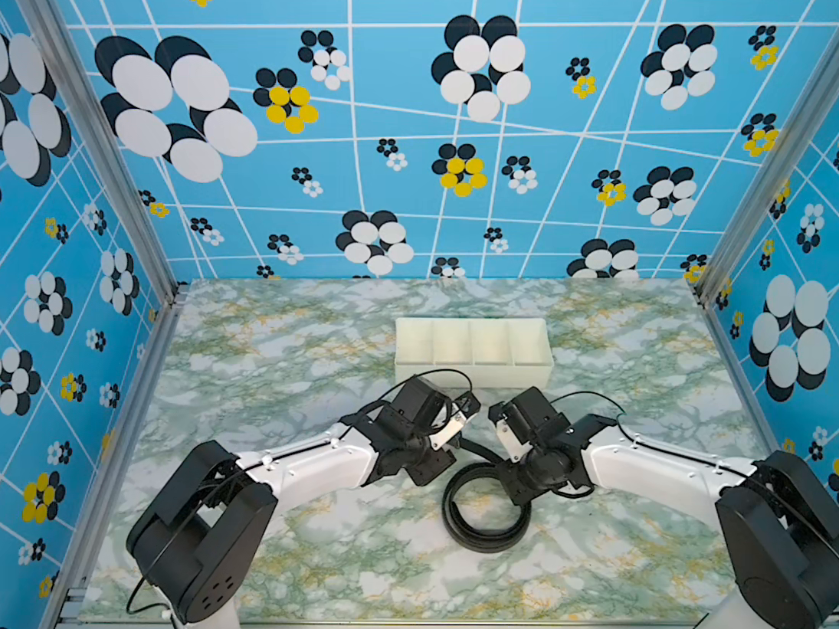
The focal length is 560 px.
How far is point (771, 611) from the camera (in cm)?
47.8
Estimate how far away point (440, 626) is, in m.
0.821
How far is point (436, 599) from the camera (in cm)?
83.0
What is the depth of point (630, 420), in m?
1.027
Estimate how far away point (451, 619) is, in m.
0.817
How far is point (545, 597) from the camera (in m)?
0.833
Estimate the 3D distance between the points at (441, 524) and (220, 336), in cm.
58.7
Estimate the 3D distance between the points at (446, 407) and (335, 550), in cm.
31.8
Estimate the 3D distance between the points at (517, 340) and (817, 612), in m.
0.727
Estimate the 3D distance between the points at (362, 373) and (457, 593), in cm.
43.7
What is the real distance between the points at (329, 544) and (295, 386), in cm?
31.4
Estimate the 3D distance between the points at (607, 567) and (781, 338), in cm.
55.2
